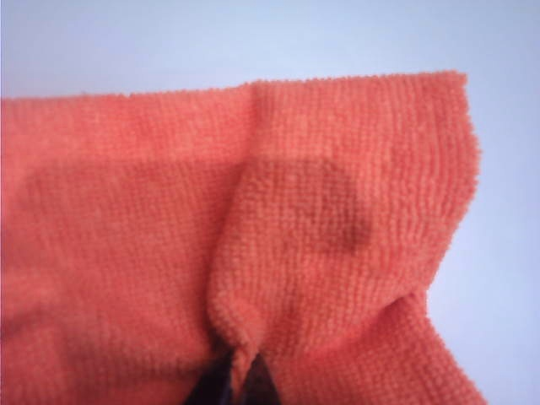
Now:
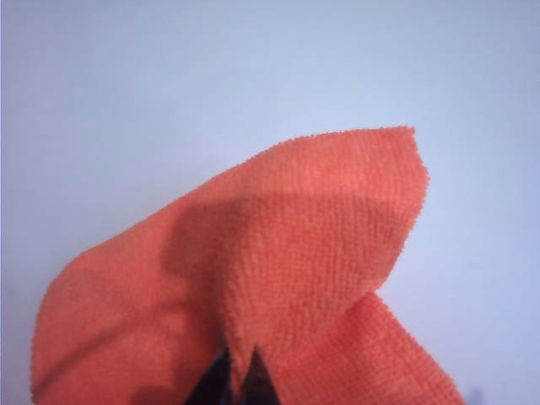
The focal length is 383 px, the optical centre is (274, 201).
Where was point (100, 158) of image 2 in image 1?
out of view
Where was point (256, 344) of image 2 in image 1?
moved
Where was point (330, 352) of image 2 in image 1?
moved
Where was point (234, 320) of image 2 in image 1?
moved
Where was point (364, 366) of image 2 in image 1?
moved
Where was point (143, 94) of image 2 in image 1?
out of view
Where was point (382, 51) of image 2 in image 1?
out of view
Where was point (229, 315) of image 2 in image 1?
moved
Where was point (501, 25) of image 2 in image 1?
out of view
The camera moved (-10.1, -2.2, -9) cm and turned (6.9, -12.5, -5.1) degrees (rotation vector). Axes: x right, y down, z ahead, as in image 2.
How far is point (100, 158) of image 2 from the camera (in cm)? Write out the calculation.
Match in image 1: out of view, so can't triangulate
Estimated depth ≈ 22.9 cm
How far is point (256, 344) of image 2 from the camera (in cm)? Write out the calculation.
Match in image 1: it moved, so can't triangulate
Estimated depth ≈ 9.8 cm
